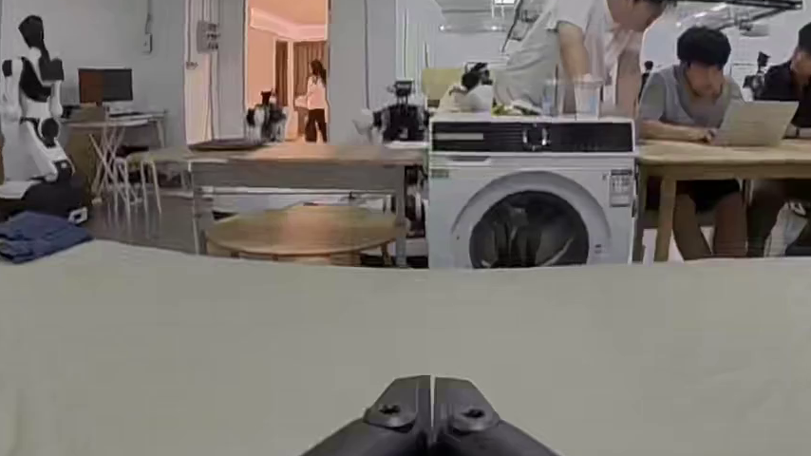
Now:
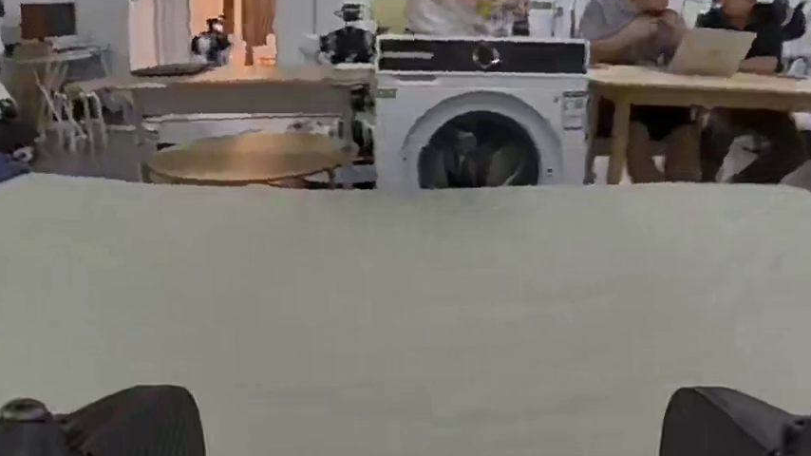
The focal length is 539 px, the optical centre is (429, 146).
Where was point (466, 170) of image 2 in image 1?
[516, 245]
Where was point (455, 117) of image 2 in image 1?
[506, 196]
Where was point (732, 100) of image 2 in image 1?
[778, 170]
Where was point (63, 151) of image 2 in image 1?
[117, 213]
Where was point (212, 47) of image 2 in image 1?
[266, 119]
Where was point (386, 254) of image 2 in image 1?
[441, 334]
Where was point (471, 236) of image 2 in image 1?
[521, 317]
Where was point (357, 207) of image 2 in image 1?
[413, 287]
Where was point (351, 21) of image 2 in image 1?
[403, 97]
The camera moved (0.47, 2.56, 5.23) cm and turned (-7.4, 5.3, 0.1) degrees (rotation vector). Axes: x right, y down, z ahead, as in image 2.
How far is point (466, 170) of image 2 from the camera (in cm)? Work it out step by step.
In image 1: (516, 245)
Lens distortion: small
With the camera's turn undone = (516, 245) rotated by (7.4, -5.3, -0.1) degrees = (465, 174)
Parallax in y = 174 - 170 = 4 px, too small to triangulate
Depth by eye ≈ 151.2 cm
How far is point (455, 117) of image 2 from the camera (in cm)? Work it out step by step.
In image 1: (506, 196)
Lens distortion: small
With the camera's turn undone = (506, 196) rotated by (7.4, -5.3, -0.1) degrees = (455, 126)
Parallax in y = 126 - 117 = 9 px, too small to triangulate
Depth by eye ≈ 144.9 cm
